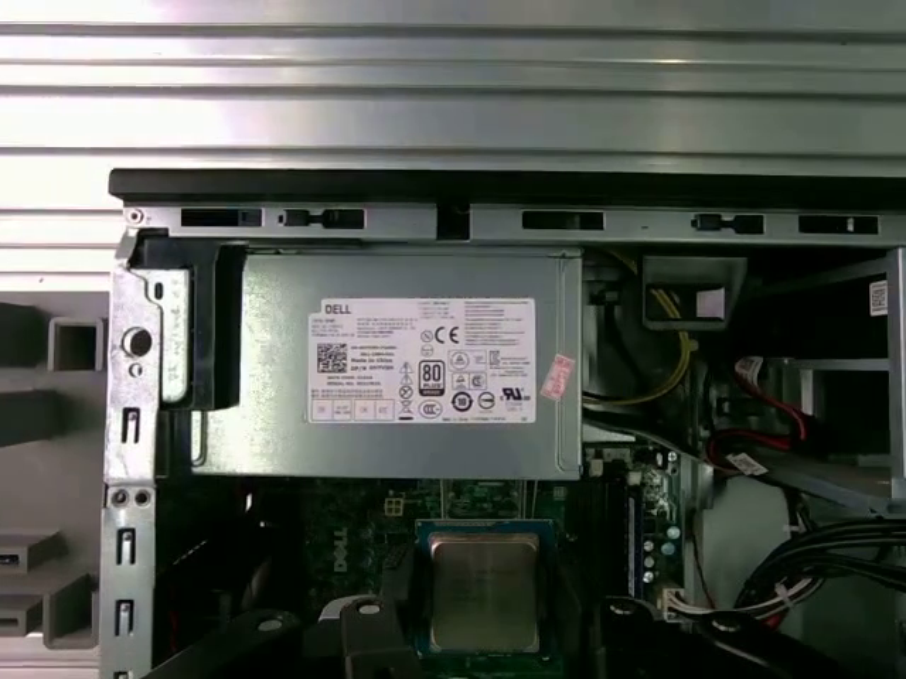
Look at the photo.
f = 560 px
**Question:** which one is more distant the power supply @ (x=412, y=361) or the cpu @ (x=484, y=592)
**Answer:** The power supply

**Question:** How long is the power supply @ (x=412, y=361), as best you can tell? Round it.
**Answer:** 12 centimetres

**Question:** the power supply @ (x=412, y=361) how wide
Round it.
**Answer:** 8 centimetres

